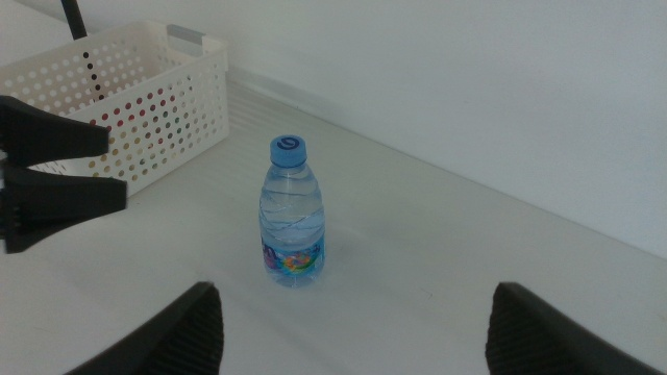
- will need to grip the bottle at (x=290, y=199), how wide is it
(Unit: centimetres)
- 5.9 cm
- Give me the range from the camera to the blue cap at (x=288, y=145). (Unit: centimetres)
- 41.1 cm
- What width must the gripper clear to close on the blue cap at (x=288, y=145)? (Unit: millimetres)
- 30 mm
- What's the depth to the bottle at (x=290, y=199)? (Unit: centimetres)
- 41.6 cm
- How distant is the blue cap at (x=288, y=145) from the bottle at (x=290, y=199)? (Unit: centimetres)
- 4.8 cm
